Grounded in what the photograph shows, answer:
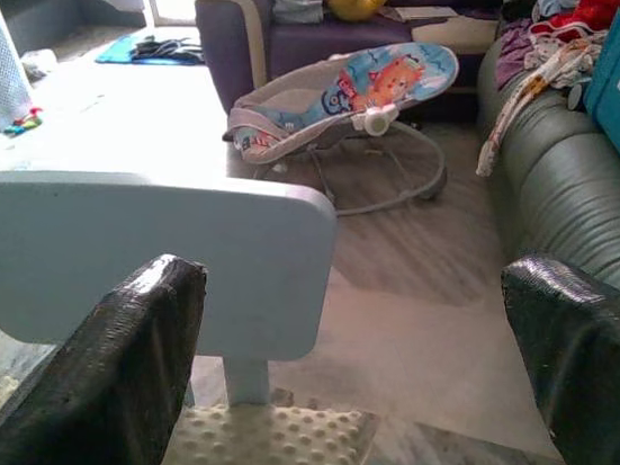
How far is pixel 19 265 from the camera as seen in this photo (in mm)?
447

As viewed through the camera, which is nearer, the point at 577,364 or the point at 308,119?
the point at 577,364

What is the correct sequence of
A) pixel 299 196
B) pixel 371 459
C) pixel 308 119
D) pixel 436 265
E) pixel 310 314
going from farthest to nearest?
pixel 308 119
pixel 436 265
pixel 371 459
pixel 310 314
pixel 299 196

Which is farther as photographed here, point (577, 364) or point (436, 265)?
point (436, 265)

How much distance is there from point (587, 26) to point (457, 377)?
807 mm

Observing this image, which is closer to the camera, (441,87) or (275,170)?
(441,87)

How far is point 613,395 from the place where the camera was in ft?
0.22

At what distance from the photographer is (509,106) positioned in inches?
41.26

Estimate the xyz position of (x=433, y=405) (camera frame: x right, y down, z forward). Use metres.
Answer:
(0.250, 0.349, 0.917)

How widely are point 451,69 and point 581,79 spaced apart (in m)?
0.40

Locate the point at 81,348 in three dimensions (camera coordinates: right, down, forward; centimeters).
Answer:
(-3.2, 1.6, 6.4)

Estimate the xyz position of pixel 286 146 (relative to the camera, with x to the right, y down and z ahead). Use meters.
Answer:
(-0.060, -0.223, 1.211)

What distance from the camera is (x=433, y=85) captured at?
1.24m

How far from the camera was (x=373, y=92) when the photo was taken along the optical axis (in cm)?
140.4

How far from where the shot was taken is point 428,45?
1375 mm

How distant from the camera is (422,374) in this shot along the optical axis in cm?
96.9

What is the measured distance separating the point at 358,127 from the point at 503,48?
422mm

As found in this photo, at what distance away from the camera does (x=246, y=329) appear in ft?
1.52

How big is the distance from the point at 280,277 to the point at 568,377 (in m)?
0.36

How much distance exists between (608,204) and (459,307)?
1.515 ft

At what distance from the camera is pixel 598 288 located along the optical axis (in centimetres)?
7.8

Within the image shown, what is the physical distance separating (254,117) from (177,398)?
4.480ft

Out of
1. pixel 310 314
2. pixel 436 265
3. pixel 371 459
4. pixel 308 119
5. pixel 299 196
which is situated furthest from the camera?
pixel 308 119
